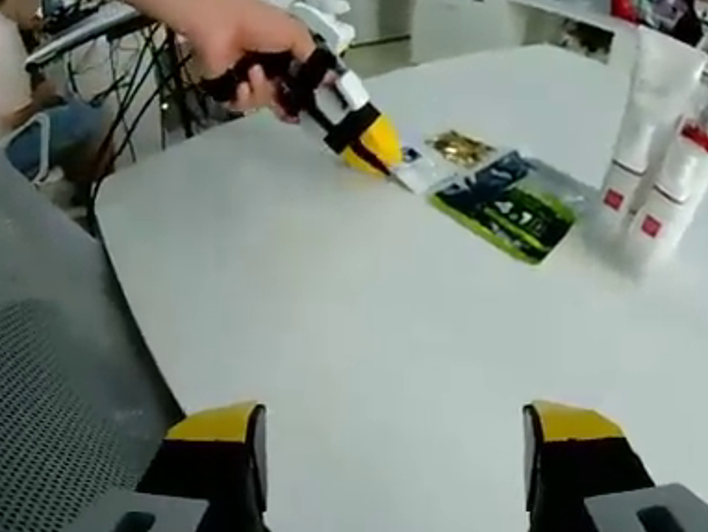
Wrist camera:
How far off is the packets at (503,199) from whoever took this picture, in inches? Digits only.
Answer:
13
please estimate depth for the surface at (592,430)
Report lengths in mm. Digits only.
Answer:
82
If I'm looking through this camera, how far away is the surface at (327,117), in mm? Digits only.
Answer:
323
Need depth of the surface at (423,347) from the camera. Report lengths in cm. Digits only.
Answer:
24
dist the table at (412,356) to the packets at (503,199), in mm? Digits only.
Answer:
187
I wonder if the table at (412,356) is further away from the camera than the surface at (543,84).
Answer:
no
